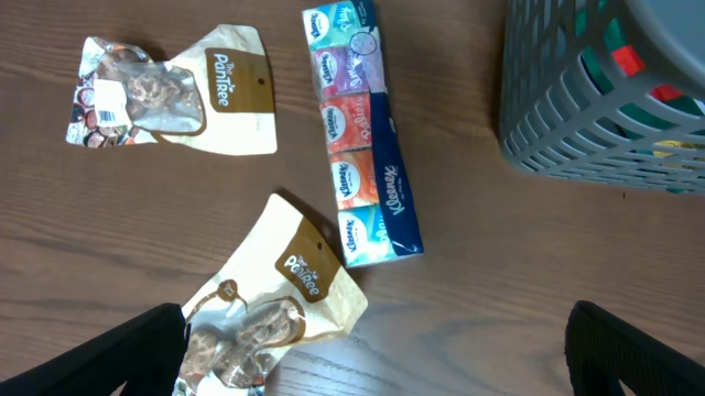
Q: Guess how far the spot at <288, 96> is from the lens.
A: 41.1 centimetres
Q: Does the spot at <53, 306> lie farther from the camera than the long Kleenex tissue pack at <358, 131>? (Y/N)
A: Y
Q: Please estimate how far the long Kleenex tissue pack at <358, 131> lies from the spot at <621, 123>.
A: 20.3 centimetres
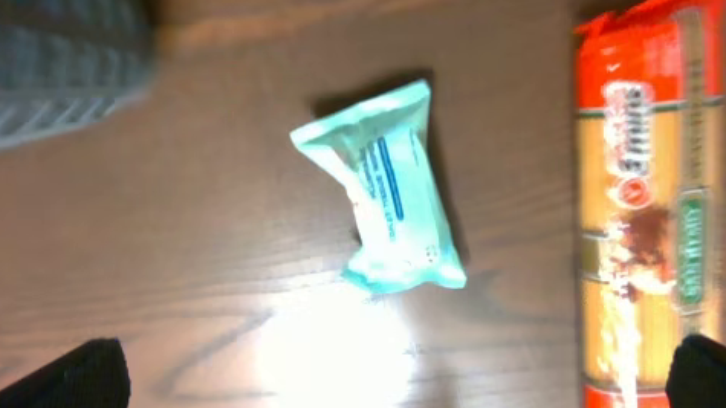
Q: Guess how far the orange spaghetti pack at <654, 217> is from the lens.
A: 28.2 centimetres
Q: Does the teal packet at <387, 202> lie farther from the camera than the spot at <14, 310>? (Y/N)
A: N
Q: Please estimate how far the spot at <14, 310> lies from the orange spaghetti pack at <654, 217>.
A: 44.3 centimetres
